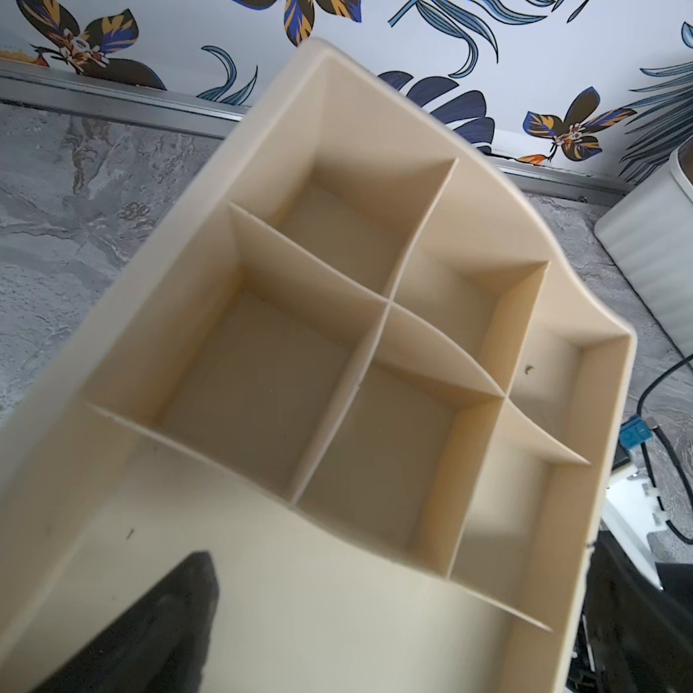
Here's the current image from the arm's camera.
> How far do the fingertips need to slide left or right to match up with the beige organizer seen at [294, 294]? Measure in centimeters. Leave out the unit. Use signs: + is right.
-4
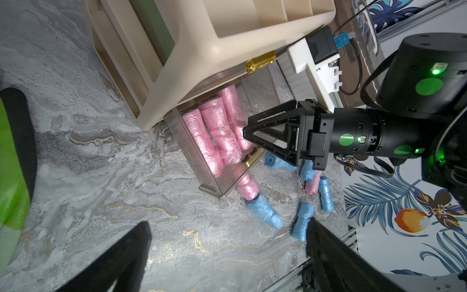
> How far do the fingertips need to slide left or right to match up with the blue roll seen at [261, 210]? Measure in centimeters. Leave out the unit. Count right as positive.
7
